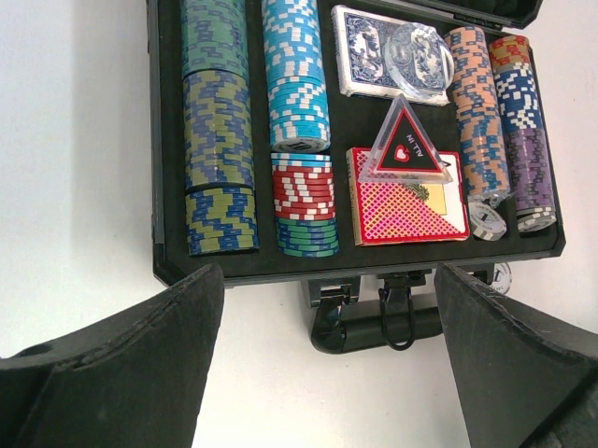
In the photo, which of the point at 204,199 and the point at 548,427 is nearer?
the point at 548,427

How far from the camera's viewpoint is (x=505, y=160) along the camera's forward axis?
30.1cm

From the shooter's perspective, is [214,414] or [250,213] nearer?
[250,213]

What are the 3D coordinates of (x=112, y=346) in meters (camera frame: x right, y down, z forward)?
(-0.035, 0.023, 0.079)

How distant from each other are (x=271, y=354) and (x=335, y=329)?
4.9 cm

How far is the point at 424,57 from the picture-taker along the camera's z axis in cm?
29.5

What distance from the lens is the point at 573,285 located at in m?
0.402

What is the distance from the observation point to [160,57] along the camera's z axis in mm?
242

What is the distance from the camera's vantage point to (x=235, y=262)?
0.775ft

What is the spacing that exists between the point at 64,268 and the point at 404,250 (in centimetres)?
21.4

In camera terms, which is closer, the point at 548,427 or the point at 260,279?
the point at 548,427

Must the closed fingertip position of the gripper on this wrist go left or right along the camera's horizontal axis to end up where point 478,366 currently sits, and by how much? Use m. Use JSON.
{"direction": "right", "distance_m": 0.036}

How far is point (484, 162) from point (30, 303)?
0.315 m

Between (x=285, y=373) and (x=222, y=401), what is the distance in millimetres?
45

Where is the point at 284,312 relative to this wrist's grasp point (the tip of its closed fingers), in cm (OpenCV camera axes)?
(-2.2, 4.6, 14.3)

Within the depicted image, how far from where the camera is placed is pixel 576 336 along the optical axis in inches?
2.99

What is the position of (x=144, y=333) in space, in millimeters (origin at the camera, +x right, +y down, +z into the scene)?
(-33, 24, 89)

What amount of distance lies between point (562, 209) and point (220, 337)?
1.250 ft

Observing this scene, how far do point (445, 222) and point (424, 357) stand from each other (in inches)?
4.74

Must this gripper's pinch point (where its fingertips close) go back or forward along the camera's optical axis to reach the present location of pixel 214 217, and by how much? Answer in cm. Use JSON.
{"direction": "forward", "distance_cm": 7.2}

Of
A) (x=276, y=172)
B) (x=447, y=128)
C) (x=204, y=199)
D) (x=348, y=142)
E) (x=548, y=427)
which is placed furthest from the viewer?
(x=447, y=128)

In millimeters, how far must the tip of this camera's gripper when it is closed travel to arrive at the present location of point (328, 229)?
97

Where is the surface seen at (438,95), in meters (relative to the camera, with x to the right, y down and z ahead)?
(0.108, -0.099, 0.301)

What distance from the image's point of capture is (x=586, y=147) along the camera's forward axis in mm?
446

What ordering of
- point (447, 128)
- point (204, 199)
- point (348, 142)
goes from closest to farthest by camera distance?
point (204, 199)
point (348, 142)
point (447, 128)

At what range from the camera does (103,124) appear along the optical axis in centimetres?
27.3

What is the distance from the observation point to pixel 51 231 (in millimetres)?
253
